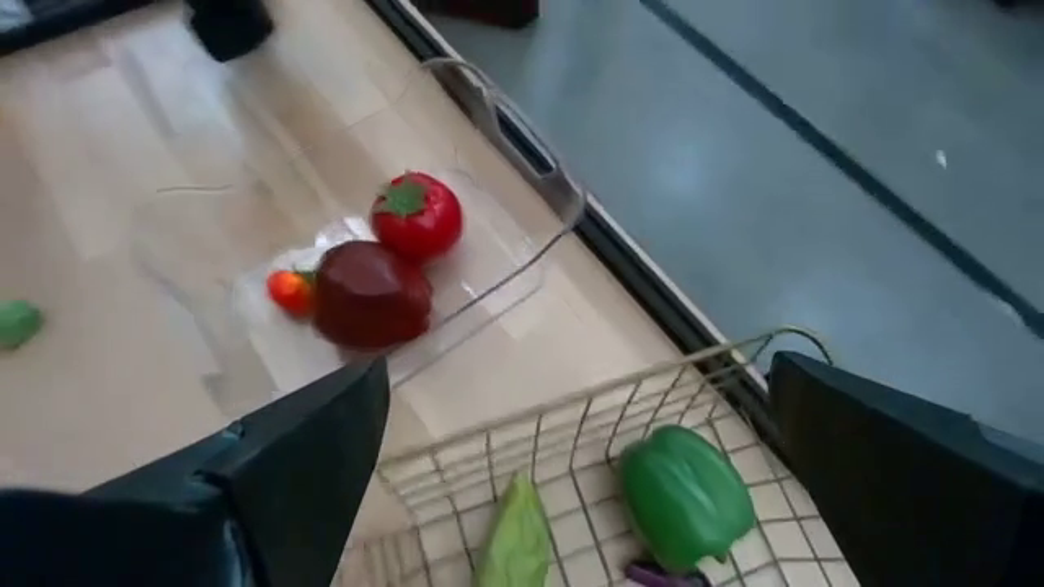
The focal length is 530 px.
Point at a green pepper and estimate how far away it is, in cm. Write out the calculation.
Position in the image: (685, 493)
Edges: (633, 528), (734, 468)
Apparent span = sqrt((734 - 633)**2 + (528 - 468)**2) = 117 px
Real span ~ 7.3 cm
Depth = focal length * real span / apparent span = 530 * 7.3 / 117 = 33.1 cm
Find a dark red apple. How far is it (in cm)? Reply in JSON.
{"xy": [374, 294], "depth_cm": 34.7}
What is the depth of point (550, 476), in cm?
38.0
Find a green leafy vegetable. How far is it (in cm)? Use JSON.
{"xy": [521, 538], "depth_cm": 31.4}
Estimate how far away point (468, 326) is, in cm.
42.1
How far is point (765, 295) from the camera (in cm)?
143.8
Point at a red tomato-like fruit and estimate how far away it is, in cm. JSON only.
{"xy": [418, 216], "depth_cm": 38.0}
